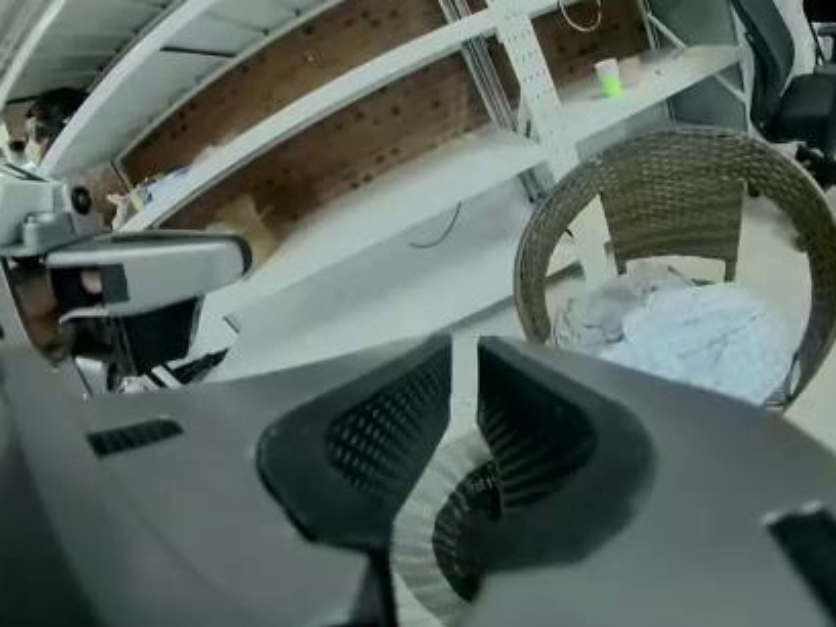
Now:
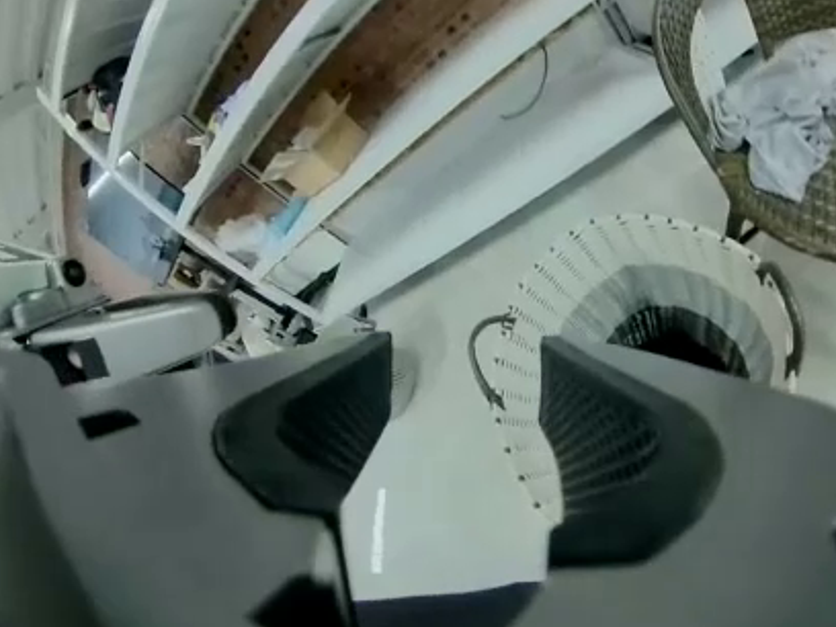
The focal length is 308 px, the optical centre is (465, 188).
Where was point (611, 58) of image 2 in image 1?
[518, 212]
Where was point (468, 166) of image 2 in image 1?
[370, 288]
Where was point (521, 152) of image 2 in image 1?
[419, 289]
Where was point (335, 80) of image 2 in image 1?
[261, 179]
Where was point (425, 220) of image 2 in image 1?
[319, 333]
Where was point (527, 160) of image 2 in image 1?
[422, 299]
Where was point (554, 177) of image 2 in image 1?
[442, 322]
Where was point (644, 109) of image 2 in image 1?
hidden
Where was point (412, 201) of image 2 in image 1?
[312, 309]
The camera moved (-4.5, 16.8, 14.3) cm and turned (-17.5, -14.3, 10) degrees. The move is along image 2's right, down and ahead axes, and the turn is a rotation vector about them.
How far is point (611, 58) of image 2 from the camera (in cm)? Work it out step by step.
Same point in image 1: (518, 212)
Lens distortion: too large to triangulate
Depth ~ 118.6 cm
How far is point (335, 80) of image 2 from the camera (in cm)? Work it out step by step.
Same point in image 1: (261, 179)
Lens distortion: too large to triangulate
Depth ~ 141.4 cm
